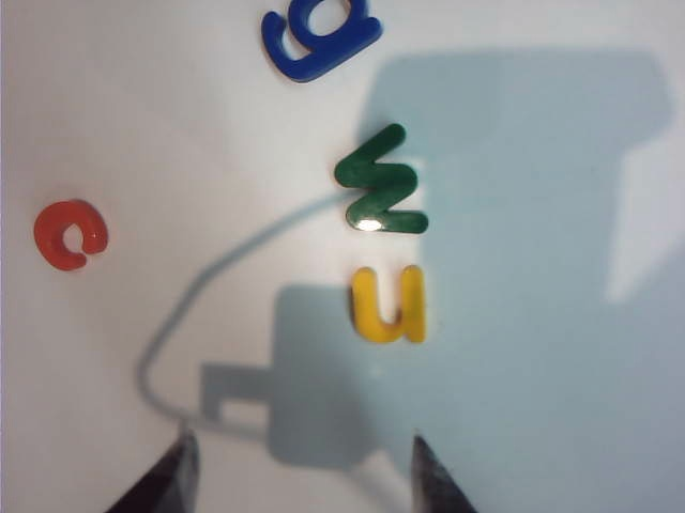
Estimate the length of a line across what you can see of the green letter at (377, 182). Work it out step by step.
True size ≈ 2.7 cm
Opposite edges: (366, 141), (391, 231)
Apparent size = √((391 − 366)² + (231 − 141)²) = 93 px
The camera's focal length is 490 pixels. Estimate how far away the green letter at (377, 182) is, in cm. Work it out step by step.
Depth = focal length × true size ÷ apparent size = 490 × 2.7 ÷ 93 = 14.2 cm
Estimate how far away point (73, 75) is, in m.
0.159
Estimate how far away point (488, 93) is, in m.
0.137
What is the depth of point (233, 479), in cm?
17.3
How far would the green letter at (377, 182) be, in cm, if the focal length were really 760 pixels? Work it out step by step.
Depth = focal length × true size ÷ apparent size = 760 × 2.7 ÷ 93 = 22.1 cm
